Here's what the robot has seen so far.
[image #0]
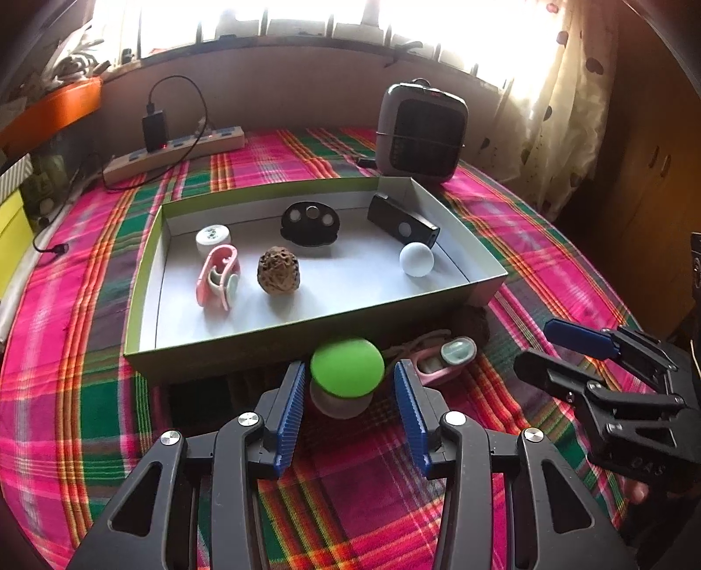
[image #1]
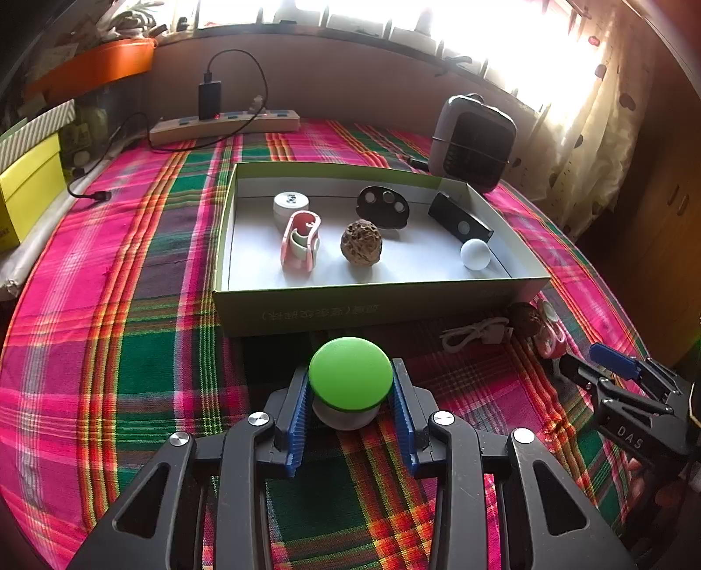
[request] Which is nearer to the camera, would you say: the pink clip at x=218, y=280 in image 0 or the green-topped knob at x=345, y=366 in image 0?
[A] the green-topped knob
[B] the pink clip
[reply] A
